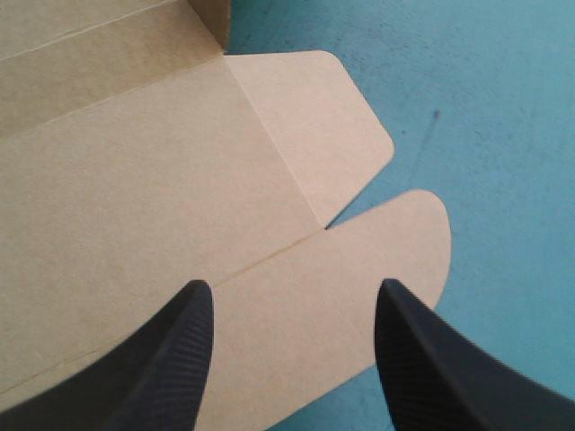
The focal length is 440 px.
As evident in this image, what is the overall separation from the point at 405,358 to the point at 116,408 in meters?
0.059

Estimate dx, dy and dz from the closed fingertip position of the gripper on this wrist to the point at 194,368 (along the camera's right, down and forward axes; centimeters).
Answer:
(-2.3, 0.8, -2.0)

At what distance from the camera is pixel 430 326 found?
0.305 ft

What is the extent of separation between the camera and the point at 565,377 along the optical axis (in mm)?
324

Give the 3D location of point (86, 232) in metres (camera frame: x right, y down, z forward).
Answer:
(-0.152, 0.029, 0.340)

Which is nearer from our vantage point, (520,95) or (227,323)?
(227,323)

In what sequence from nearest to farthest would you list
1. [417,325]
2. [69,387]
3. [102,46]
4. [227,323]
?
1. [69,387]
2. [417,325]
3. [227,323]
4. [102,46]

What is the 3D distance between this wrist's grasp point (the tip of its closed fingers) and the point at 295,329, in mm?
213

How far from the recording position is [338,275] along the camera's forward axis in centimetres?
34.3

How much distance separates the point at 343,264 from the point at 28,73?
12.67 inches

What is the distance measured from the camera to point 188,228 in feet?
1.142

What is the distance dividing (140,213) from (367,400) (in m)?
0.217

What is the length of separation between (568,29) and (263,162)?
1.148 feet

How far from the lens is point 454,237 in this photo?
36.1 cm

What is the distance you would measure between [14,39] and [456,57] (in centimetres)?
41.6

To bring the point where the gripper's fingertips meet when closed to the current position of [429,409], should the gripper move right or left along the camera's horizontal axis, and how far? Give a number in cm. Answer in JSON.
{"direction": "right", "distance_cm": 2.5}

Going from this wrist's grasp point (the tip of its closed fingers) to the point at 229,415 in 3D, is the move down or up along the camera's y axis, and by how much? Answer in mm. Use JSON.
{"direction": "down", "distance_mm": 116}

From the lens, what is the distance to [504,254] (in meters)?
0.358

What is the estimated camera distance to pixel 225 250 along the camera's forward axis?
34.4 cm

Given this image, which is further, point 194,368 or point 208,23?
point 208,23

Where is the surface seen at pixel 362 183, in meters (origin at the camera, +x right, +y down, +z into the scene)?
(0.064, -0.009, 0.376)

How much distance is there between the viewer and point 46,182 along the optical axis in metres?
0.354

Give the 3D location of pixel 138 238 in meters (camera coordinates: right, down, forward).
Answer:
(-0.113, 0.034, 0.342)

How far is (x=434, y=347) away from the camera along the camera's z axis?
0.278ft

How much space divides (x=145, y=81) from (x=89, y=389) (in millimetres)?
369

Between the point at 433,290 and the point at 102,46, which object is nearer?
the point at 433,290

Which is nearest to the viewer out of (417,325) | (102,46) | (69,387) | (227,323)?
(69,387)
